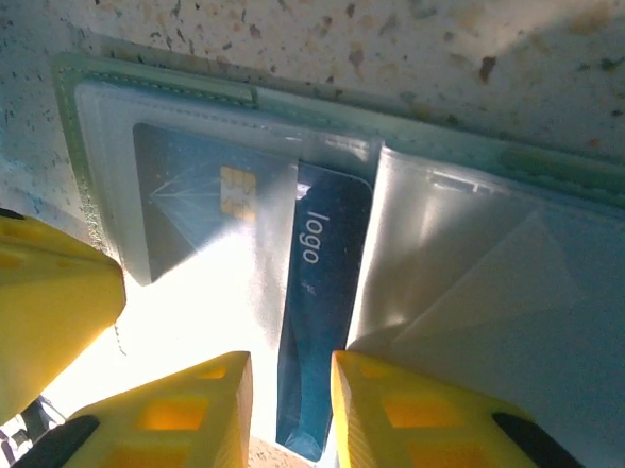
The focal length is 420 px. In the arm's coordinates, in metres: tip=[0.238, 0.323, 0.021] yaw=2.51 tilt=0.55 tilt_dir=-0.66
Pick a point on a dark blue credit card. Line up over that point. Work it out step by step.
Dark blue credit card: at (322, 278)
Where the gripper would land: (308, 352)
Offset right in the image ≈ 0.004 m
Offset up in the image ≈ 0.024 m
Image right, in the arm's axes = (cos(yaw), sin(yaw)) = (cos(2.51), sin(2.51)) = (-0.807, 0.590)
Image up, in the arm's axes = (-sin(yaw), cos(yaw)) = (-0.590, -0.807)
Move = offset right · image right + offset up · image up = 0.004 · (-0.807, 0.590) + 0.024 · (-0.590, -0.807) = (-0.017, -0.017) m
Goal = tip + move = (0.238, 0.323) + (-0.017, -0.017) = (0.221, 0.306) m
Length of the move = √((-0.017)² + (-0.017)²) = 0.024 m
Lined up before moving (within 0.02 m)? 0.024 ≥ 0.02, so no
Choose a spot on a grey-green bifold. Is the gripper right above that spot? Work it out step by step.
Grey-green bifold: at (158, 80)
Where the gripper would land: (308, 352)
Offset right in the image ≈ -0.039 m
Offset up in the image ≈ 0.060 m
Image right, in the arm's axes = (cos(yaw), sin(yaw)) = (cos(2.51), sin(2.51)) = (-0.807, 0.590)
Image up, in the arm's axes = (-sin(yaw), cos(yaw)) = (-0.590, -0.807)
Move = offset right · image right + offset up · image up = -0.039 · (-0.807, 0.590) + 0.060 · (-0.590, -0.807) = (-0.004, -0.071) m
Goal = tip + move = (0.238, 0.323) + (-0.004, -0.071) = (0.234, 0.252) m
Length of the move = √((-0.004)² + (-0.071)²) = 0.071 m
Lined up (within 0.02 m)? 0.071 ≥ 0.02, so no
